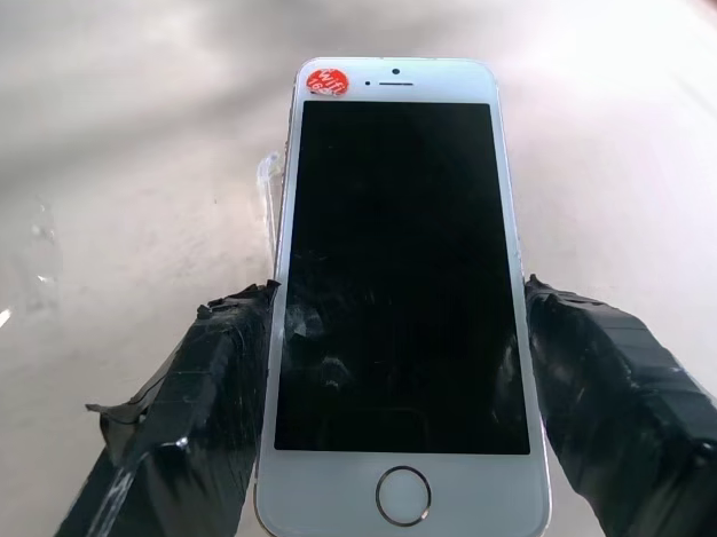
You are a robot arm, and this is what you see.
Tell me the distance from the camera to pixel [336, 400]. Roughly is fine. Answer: 89 millimeters.
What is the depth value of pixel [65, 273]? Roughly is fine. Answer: 156 millimeters.
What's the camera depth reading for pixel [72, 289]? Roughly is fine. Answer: 153 millimeters.
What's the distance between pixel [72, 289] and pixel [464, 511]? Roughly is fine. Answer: 142 millimeters.
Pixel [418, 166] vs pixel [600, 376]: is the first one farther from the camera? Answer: Yep.
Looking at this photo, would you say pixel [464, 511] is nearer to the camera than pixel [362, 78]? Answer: Yep.
